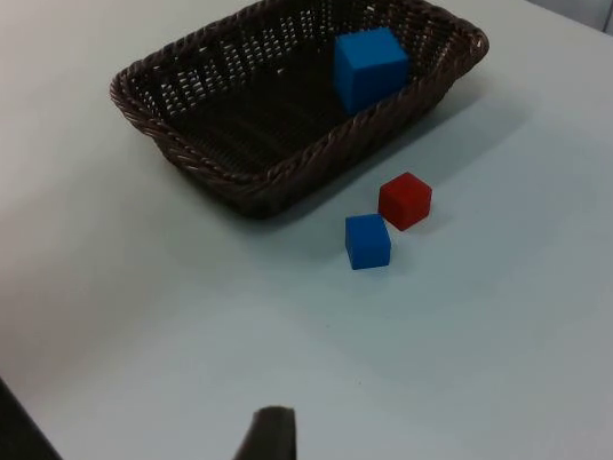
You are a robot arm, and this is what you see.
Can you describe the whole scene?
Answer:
A dark brown woven basket sits on a pale tabletop with a blue cube inside it. A red block and a smaller blue block rest on the table beside the basket. Dark, blurry parts, likely of the gripper, show at the bottom edge of the view.
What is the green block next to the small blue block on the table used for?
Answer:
The block next to the small blue one is red, not green, and the photo doesn't show what it is used for.
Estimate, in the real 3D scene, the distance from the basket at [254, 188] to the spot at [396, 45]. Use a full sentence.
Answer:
The actual distance between the basket at [254, 188] and the spot at [396, 45] is close to 21.3 cm.
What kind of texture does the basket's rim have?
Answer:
The rim has a braided, woven texture.
